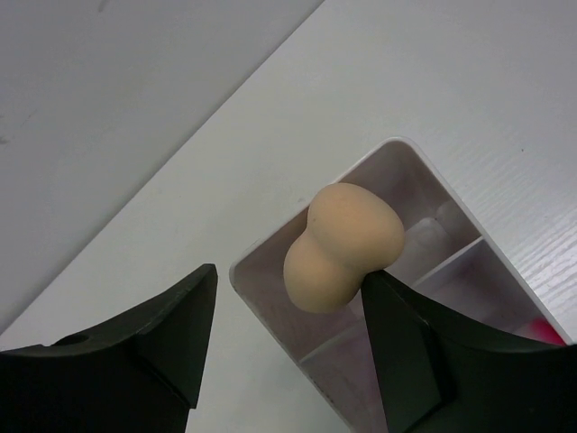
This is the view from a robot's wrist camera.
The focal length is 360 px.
### Which way to the beige egg-shaped foam sponge at (343, 249) from the tool tip, left or right?
Right for the beige egg-shaped foam sponge at (343, 249).

